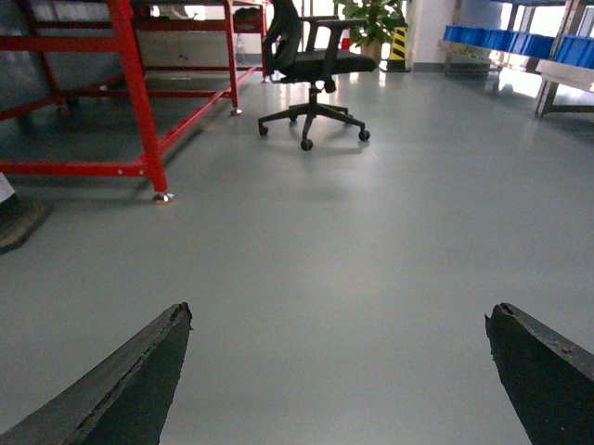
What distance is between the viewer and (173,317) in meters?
0.09

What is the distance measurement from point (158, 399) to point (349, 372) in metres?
0.76

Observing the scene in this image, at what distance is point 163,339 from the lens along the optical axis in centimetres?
8.2

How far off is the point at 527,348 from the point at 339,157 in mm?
1852

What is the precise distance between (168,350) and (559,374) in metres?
0.08

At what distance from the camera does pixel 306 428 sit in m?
0.68

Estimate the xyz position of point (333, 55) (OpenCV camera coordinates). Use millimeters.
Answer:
(148, -857, 1789)

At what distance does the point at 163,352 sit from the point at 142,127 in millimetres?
1378

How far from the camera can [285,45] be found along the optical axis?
1858 millimetres

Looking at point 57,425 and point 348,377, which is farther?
point 348,377

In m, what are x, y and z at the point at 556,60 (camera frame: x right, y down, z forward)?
(1.564, -1.063, 2.279)

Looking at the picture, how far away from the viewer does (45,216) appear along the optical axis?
1350mm

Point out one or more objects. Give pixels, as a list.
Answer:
- green potted plant (371,18)

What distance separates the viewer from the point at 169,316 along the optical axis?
0.09 meters

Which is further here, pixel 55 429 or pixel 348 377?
pixel 348 377

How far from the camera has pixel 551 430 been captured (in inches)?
3.12

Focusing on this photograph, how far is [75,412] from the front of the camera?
0.06 meters
